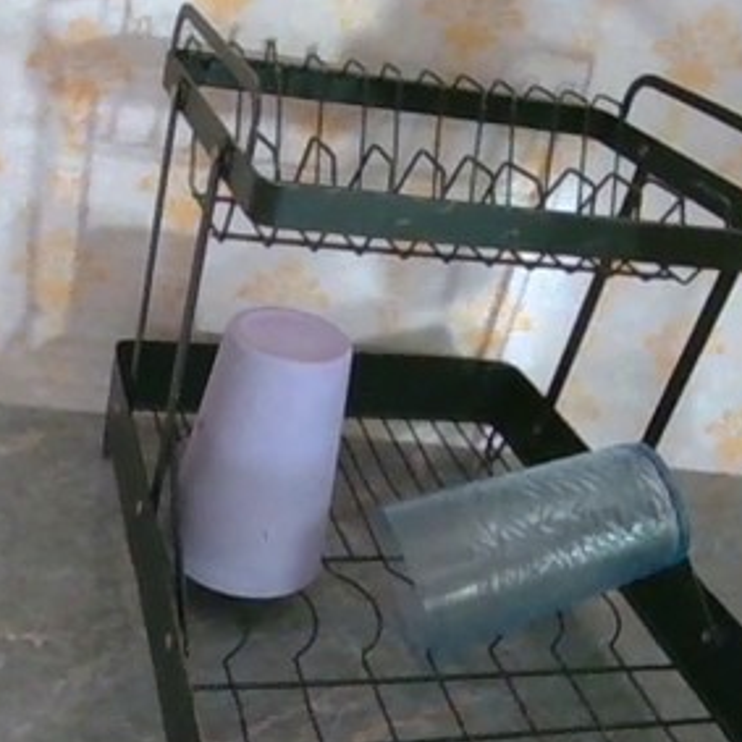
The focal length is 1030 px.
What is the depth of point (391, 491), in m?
0.662
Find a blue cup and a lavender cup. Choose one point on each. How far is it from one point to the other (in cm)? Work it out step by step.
Blue cup: pixel (538, 546), depth ≈ 49.8 cm
Lavender cup: pixel (263, 452), depth ≈ 48.0 cm
Gap across the image ≈ 14.2 cm
Depth gap = 49.8 − 48.0 = 1.8 cm
Straight-line distance = √(gap across the image² + depth gap²) = √(14.2² + 1.8²) = 14.3 cm
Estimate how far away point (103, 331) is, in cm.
66.6
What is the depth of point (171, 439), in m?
0.494
